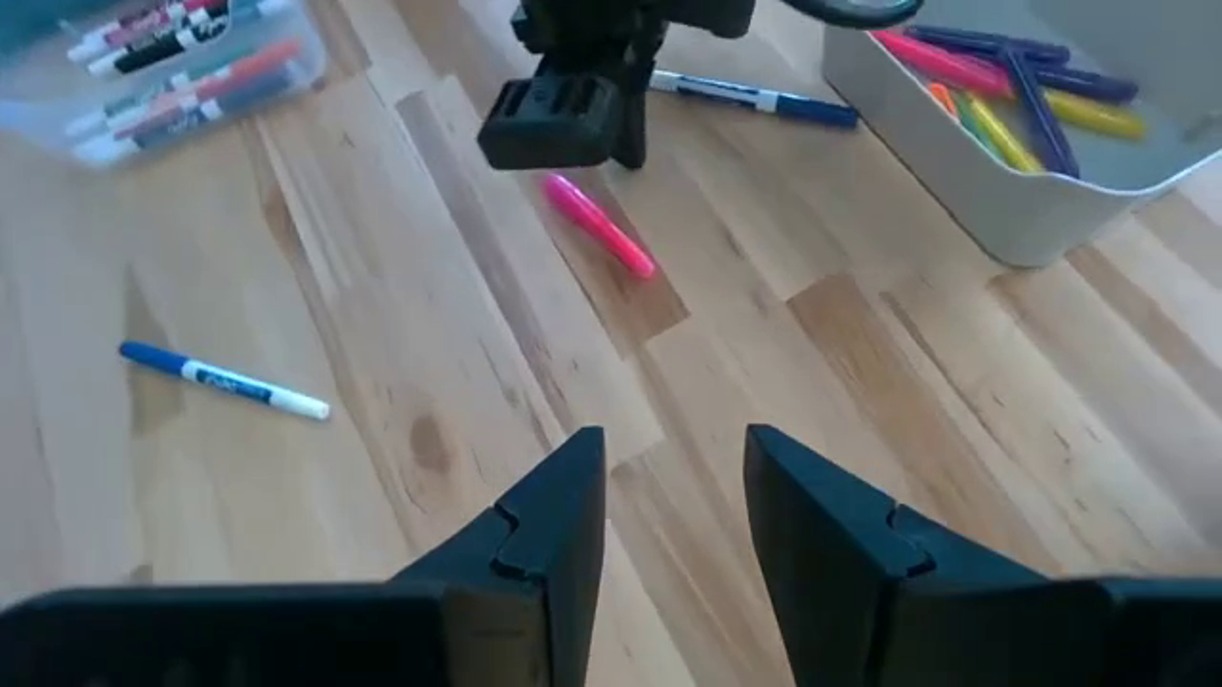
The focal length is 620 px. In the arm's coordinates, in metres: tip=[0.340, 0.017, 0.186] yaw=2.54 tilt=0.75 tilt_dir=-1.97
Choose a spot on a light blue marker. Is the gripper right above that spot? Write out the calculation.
Light blue marker: pixel (172, 363)
Where the gripper would land: (723, 535)
Error right in the image ≈ -0.301 m
Error up in the image ≈ 0.093 m
Image right, in the arm's axes = (cos(yaw), sin(yaw)) = (cos(2.54), sin(2.54)) = (-0.824, 0.566)
Image up, in the arm's axes = (-sin(yaw), cos(yaw)) = (-0.566, -0.824)
Move = error right × image right + error up × image up = -0.301 × (-0.824, 0.566) + 0.093 × (-0.566, -0.824) = (0.195, -0.247) m
Target = tip + move = (0.340, 0.017) + (0.195, -0.247) = (0.535, -0.230) m
Length of the move = √(0.195² + (-0.247)²) = 0.315 m
Lined up (within 0.02 m)? 0.315 ≥ 0.02, so no
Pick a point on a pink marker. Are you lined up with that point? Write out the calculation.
Pink marker: pixel (566, 197)
Where the gripper would land: (723, 535)
Error right in the image ≈ -0.077 m
Error up in the image ≈ 0.183 m
Image right, in the arm's axes = (cos(yaw), sin(yaw)) = (cos(2.54), sin(2.54)) = (-0.824, 0.566)
Image up, in the arm's axes = (-sin(yaw), cos(yaw)) = (-0.566, -0.824)
Move = error right × image right + error up × image up = -0.077 × (-0.824, 0.566) + 0.183 × (-0.566, -0.824) = (-0.040, -0.194) m
Target = tip + move = (0.340, 0.017) + (-0.040, -0.194) = (0.300, -0.177) m
Length of the move = √((-0.040)² + (-0.194)²) = 0.198 m
Lined up (within 0.02 m)? 0.198 ≥ 0.02, so no
